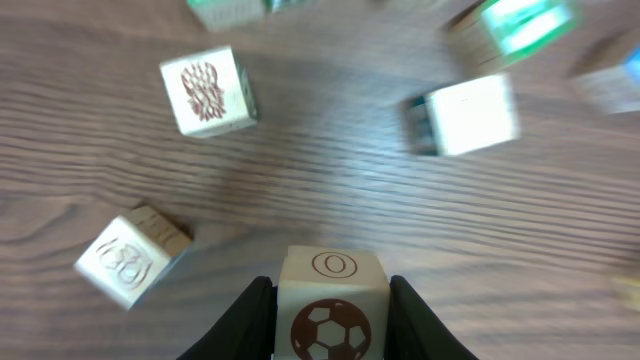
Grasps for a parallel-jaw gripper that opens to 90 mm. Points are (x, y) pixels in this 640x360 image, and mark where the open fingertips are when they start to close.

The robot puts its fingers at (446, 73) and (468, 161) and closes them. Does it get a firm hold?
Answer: Yes

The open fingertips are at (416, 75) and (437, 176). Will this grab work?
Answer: Yes

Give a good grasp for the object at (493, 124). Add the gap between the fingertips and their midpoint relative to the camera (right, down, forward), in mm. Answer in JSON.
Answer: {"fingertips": [[417, 73], [476, 167]], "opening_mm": 56, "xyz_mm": [63, -30, 162]}

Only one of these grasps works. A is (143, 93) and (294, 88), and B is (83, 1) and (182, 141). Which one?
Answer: A

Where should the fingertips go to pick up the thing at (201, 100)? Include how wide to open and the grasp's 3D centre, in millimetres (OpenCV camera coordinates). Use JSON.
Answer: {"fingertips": [[168, 116], [273, 84]], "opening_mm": 53, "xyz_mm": [-49, -39, 157]}

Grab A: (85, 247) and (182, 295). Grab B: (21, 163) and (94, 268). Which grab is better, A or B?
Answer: A

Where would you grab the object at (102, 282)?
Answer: [[106, 213], [191, 281]]

